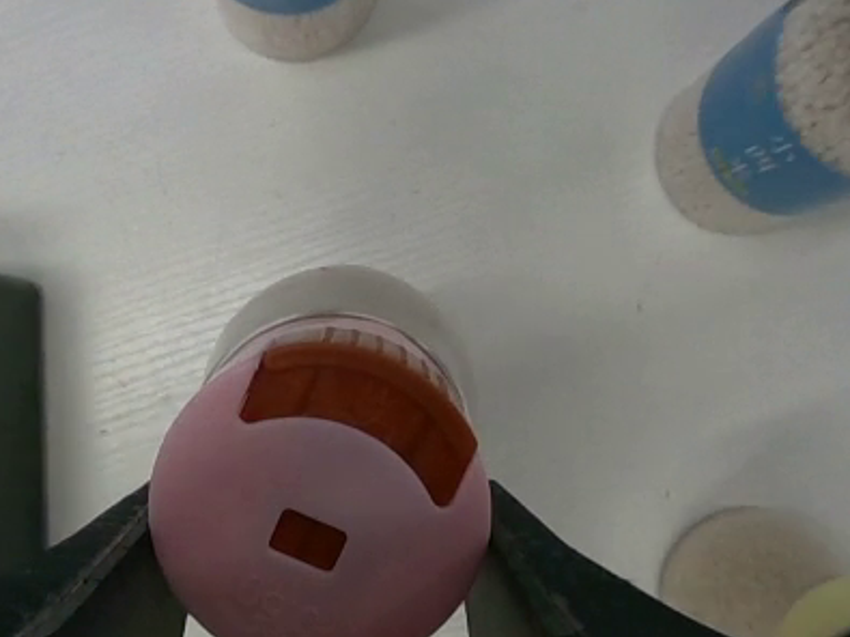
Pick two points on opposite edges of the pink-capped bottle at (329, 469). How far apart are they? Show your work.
Physical size ≈ 4.5 cm
Edge pixels: (151, 504), (476, 442)
Size in the image = √((476 - 151)² + (504 - 442)²) = 331 px
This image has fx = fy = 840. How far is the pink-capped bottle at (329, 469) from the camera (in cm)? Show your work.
Depth = focal length × physical size / size in the image = 840 × 4.5 / 331 = 11.4 cm
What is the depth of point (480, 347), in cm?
30.5
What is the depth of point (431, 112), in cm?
30.2
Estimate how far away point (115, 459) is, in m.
0.31
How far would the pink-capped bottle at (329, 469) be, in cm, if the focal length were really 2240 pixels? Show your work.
Depth = focal length × physical size / size in the image = 2240 × 4.5 / 331 = 30.5 cm
